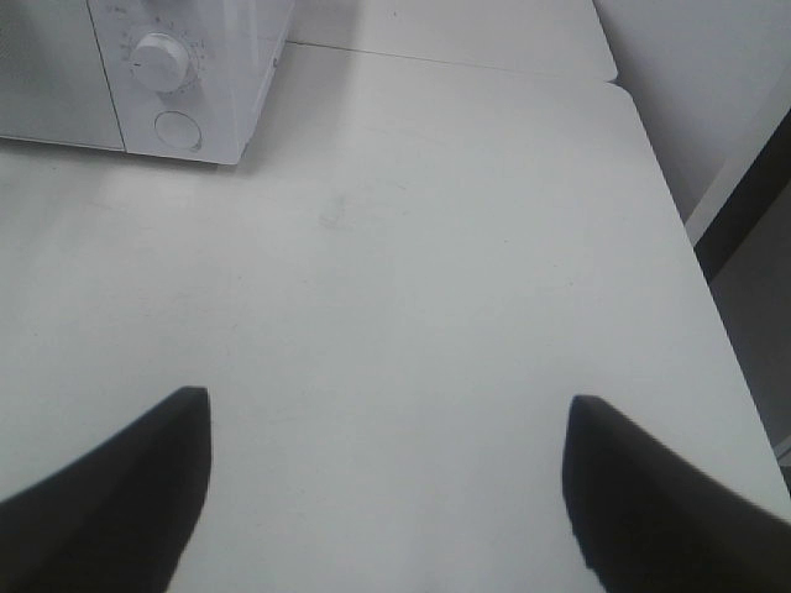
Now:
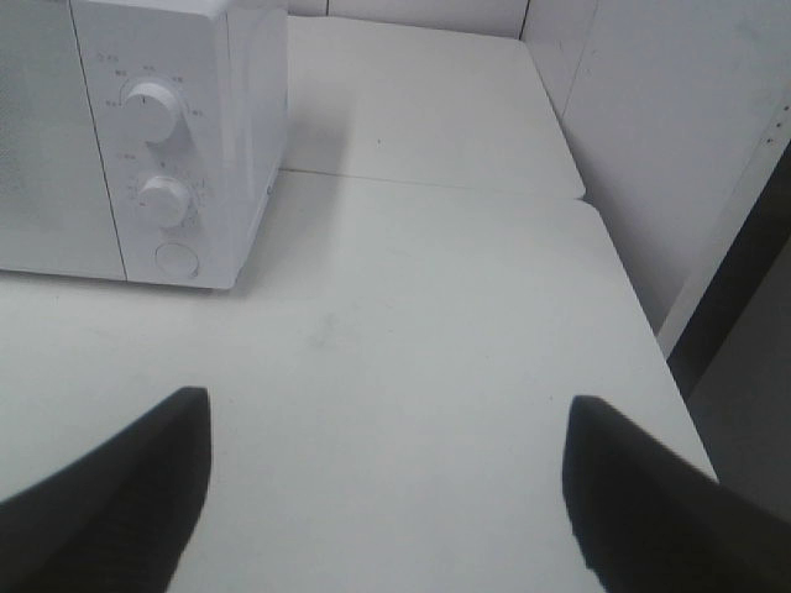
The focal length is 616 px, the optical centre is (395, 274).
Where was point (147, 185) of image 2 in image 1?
[141, 43]
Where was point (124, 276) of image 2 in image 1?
[122, 147]
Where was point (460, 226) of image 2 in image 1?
[481, 107]
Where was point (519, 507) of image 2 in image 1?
[531, 391]
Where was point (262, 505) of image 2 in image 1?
[271, 381]
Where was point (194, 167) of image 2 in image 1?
[192, 22]
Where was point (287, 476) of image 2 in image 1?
[296, 354]
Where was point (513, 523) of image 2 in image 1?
[524, 405]
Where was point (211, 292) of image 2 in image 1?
[216, 167]
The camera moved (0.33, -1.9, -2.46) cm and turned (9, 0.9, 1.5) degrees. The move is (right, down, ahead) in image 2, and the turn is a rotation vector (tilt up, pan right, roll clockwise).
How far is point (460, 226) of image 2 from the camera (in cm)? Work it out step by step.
In image 1: (481, 107)
Lens distortion: small
With the camera's turn undone = (481, 107) rotated by (-9, -0.9, -1.5) degrees = (466, 206)
Parallax in y = 206 - 226 = -20 px
Pixels from centre = 206 - 274 = -68 px
Depth = (focal length · move down - pixels from centre · move ahead) / parallax = (616 · (-1.9) - (-68) · (-2.46)) / (-20) = (-1170.4 - 167.28) / (-20) = -1337.68 / (-20) = 66.9 cm
